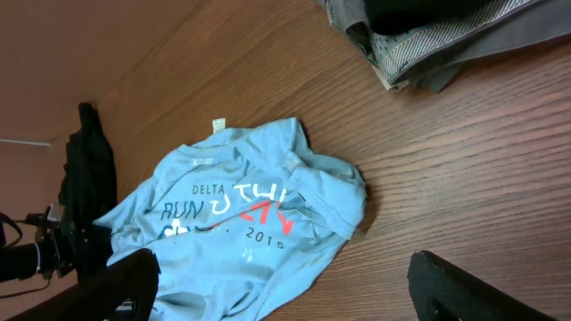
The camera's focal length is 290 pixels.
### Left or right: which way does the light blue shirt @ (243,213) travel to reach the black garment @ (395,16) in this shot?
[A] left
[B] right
B

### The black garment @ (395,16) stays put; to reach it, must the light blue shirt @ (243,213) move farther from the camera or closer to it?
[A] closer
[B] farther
A

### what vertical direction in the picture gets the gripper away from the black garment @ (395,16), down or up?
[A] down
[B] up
A

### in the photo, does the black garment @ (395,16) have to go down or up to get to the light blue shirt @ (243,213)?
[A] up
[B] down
B

